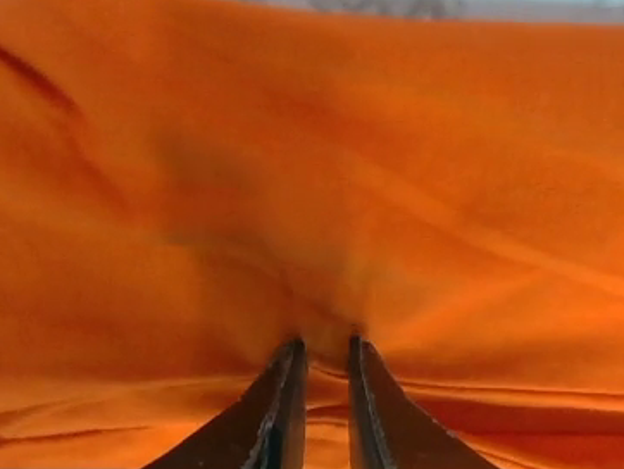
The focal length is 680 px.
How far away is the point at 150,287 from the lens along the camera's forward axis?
0.434ft

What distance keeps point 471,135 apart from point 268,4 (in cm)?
4.1

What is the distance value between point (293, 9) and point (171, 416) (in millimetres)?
91

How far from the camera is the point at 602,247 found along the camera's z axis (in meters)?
0.133

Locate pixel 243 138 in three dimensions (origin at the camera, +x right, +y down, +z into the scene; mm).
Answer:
(-12, -16, 117)

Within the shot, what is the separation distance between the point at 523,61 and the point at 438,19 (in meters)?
0.016

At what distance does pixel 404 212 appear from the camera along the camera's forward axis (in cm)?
12.6

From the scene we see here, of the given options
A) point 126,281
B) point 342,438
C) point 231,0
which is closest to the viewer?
point 231,0

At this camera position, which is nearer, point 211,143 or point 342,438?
point 211,143

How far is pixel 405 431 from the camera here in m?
0.093

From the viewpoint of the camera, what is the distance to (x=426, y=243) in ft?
0.424

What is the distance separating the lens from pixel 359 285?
0.439 ft

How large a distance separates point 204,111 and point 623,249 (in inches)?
3.38

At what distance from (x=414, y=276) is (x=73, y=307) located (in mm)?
67

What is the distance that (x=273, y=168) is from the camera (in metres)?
0.120

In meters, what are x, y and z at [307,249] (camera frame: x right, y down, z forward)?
(-0.001, 0.003, 0.129)

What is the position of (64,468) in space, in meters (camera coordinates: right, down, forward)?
(-0.058, 0.055, 0.156)

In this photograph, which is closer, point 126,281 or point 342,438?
point 126,281

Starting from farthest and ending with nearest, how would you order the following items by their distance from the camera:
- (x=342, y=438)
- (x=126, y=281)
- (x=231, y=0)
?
1. (x=342, y=438)
2. (x=126, y=281)
3. (x=231, y=0)

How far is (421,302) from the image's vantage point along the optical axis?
13.6cm

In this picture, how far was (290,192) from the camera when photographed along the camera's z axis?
0.123 metres

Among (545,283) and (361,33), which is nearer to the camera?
(361,33)

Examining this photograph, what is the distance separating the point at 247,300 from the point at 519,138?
0.061 metres
